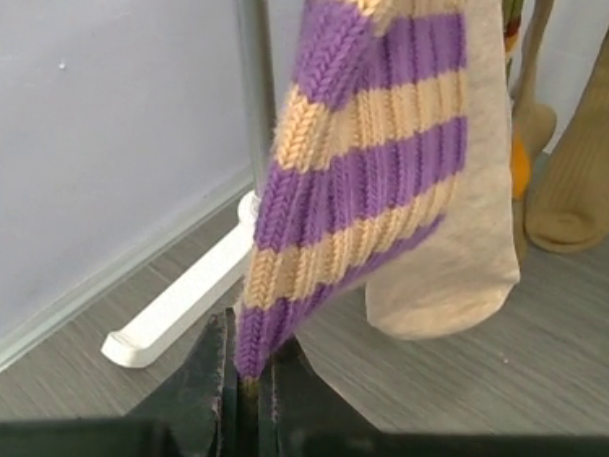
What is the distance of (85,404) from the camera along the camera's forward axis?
44.9 cm

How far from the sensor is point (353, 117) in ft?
0.325

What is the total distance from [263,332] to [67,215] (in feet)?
1.616

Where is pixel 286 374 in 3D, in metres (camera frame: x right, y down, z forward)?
(-0.003, 0.024, 0.102)

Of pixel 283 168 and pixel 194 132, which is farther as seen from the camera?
pixel 194 132

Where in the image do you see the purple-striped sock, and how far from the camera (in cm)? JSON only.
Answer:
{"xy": [367, 147], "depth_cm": 10.3}

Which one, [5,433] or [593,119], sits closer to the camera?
[5,433]

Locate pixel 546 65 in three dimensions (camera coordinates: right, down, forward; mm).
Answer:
(213, -143, 582)

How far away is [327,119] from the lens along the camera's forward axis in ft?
0.302

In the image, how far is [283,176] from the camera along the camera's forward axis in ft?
0.303

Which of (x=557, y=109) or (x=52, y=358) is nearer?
(x=52, y=358)

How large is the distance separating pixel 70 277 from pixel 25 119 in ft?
0.542

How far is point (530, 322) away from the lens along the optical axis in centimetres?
48.1

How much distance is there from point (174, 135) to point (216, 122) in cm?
5.3

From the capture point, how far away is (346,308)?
500mm

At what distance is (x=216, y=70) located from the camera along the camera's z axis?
24.02 inches

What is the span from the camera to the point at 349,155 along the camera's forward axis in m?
0.101

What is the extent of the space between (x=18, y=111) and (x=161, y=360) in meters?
0.218
